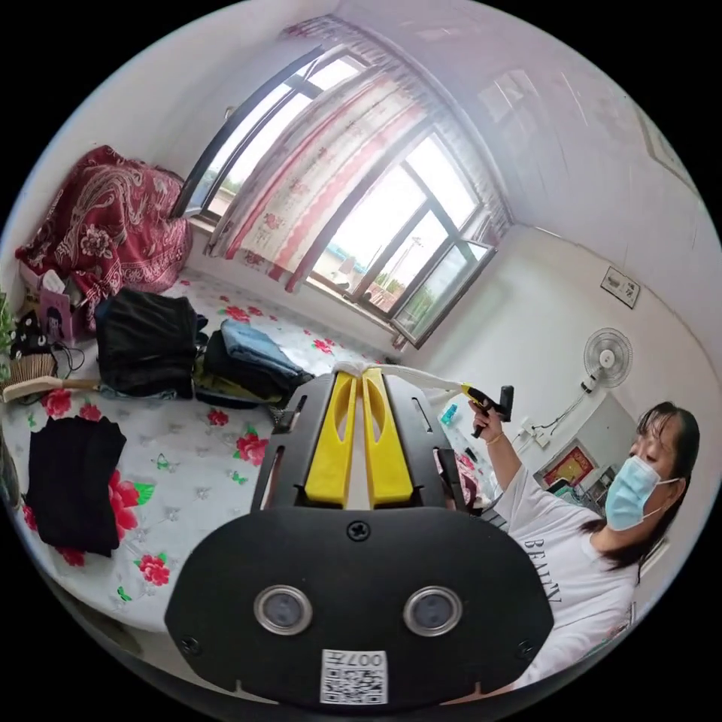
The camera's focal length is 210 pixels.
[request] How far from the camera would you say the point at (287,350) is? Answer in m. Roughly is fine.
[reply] 1.31 metres
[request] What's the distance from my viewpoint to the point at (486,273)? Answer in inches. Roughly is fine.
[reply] 80 inches
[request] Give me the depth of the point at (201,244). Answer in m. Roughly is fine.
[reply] 1.10 metres
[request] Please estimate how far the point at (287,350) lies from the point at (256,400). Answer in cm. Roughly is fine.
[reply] 66 centimetres
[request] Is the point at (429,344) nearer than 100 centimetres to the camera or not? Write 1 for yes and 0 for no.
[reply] 0
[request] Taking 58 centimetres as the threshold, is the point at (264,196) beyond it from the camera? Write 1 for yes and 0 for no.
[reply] 1
